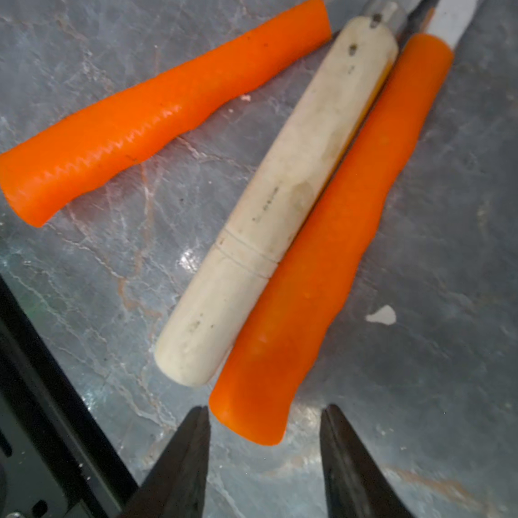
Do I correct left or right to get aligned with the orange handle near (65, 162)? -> Left
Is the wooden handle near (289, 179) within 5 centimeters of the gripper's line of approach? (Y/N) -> N
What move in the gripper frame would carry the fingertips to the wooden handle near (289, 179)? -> Right 7 millimeters / up 62 millimeters / forward 35 millimeters
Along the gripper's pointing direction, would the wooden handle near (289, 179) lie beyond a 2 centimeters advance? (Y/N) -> Y
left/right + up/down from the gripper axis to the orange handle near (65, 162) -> Left 82 millimeters / up 61 millimeters
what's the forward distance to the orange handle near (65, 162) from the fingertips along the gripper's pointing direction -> 62 millimeters
